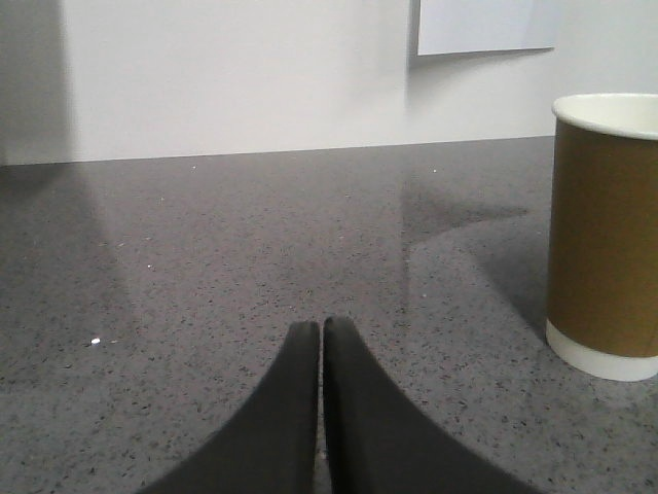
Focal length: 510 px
What is the depth value of the cup located at x=606, y=237, in mm? Answer in a sentence. Answer: The camera is 234mm from the cup located at x=606, y=237.
Quick check: how far is pixel x=62, y=56 from the cup located at x=606, y=237, in mm? Tell me briefly. Answer: About 596mm apart.
Pick the nearer of pixel x=92, y=285 and pixel x=625, y=165. Answer in a sentence. Answer: Pixel x=625, y=165 is nearer.
How far from pixel x=502, y=213 is pixel x=92, y=285, in mm? Answer in a sentence. Answer: My estimate is 332mm.
